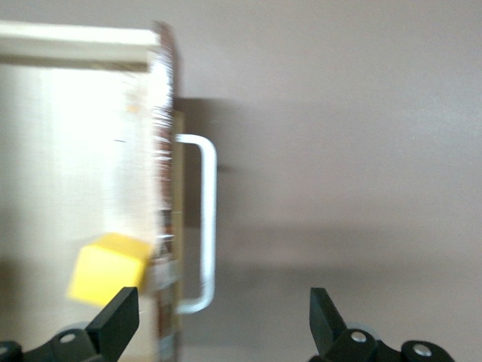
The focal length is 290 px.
* **depth reading for the yellow block located at column 111, row 263:** 10 inches
* **the yellow block located at column 111, row 263 sideways correction:** 4 inches left
